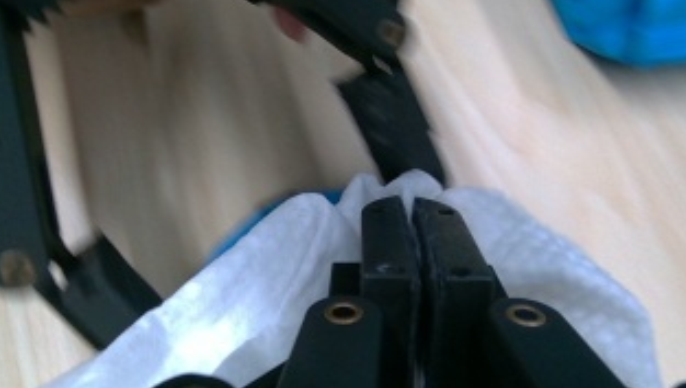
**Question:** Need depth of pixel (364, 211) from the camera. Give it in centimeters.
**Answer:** 8.9 centimeters

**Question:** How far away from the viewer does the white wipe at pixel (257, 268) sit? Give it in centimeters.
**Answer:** 8.1 centimeters

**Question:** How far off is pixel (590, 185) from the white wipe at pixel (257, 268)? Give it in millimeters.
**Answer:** 117 millimeters

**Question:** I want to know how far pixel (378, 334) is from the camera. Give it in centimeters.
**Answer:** 6.0 centimeters

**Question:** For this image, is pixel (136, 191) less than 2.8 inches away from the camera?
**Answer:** no

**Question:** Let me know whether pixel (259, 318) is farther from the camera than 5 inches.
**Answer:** no

